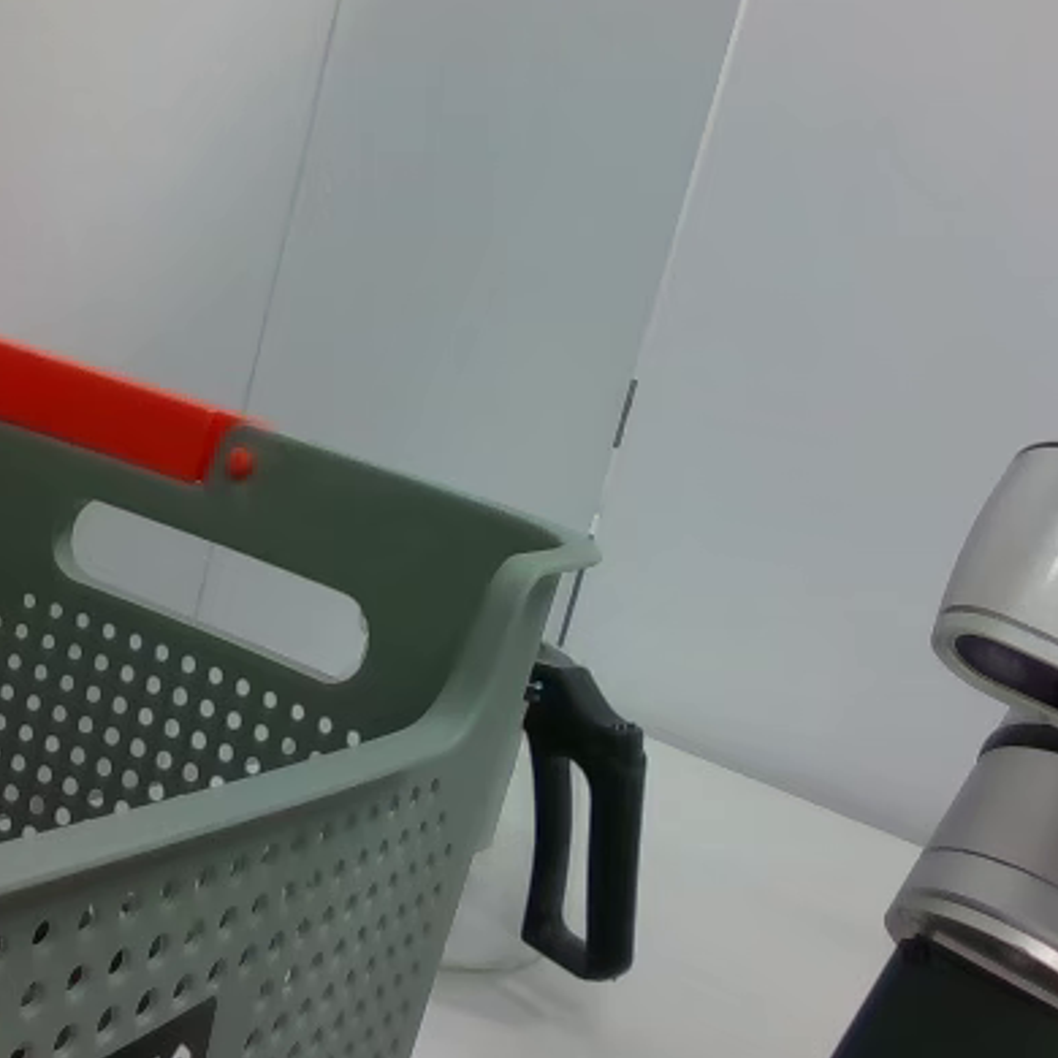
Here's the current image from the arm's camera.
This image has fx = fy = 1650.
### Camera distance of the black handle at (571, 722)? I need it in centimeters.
Maybe 58.3 centimeters.

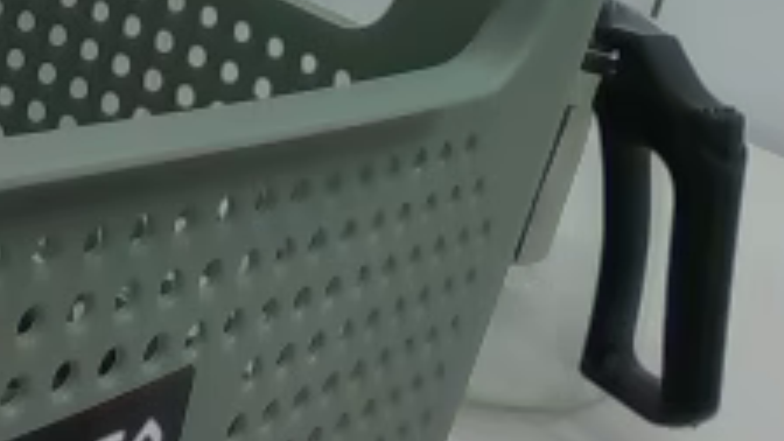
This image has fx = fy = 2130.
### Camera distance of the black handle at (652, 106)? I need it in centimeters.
Maybe 59.9 centimeters.

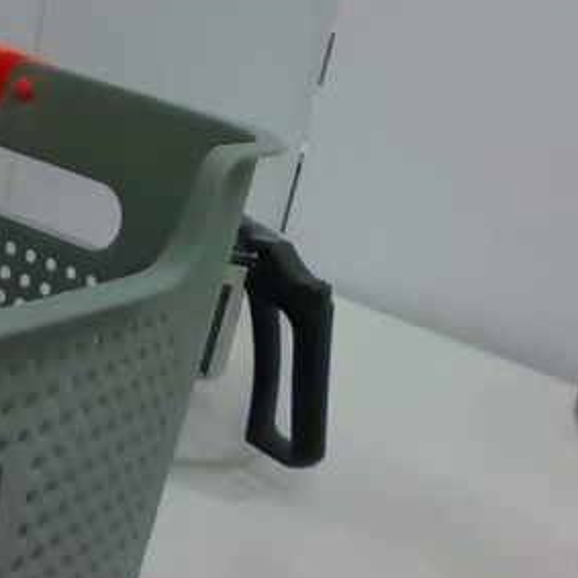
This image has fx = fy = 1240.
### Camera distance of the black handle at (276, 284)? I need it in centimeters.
Maybe 59.7 centimeters.

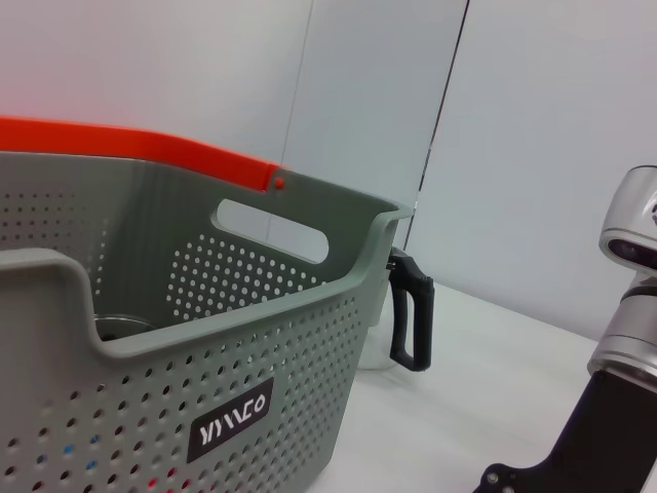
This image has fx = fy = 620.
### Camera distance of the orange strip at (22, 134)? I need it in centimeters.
Maybe 43.0 centimeters.

